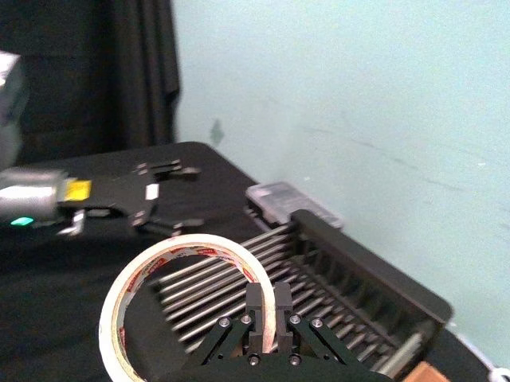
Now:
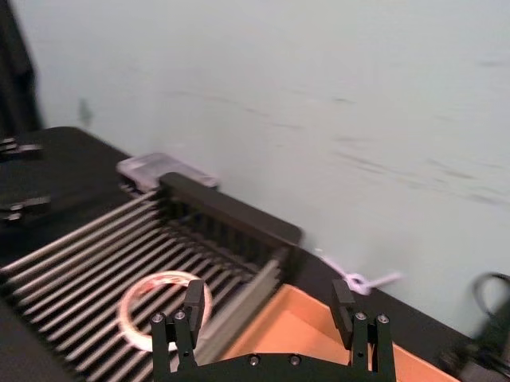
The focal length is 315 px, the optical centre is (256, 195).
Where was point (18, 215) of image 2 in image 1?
[179, 232]
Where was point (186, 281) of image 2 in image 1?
hidden
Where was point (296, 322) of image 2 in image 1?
out of view
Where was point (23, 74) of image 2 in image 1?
[170, 92]
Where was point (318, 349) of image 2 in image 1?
out of view
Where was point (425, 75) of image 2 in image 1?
out of view
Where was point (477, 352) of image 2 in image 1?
out of view
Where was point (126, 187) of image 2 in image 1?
[250, 212]
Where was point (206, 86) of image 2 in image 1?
[352, 128]
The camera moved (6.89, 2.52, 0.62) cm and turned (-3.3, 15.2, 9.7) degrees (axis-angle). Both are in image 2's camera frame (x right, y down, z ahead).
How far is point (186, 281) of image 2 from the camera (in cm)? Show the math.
Match in image 1: hidden, so can't triangulate
Estimated depth ≈ 37.7 cm
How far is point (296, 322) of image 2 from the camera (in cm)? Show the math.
Match in image 1: out of view, so can't triangulate
Estimated depth ≈ 35.3 cm
